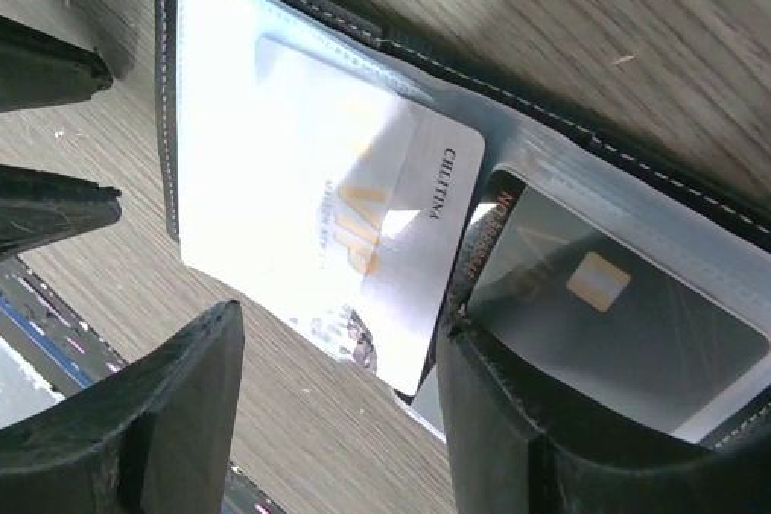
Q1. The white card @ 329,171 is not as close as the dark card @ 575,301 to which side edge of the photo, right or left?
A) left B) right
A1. B

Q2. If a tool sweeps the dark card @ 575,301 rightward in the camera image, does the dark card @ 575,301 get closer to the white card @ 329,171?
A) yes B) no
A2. B

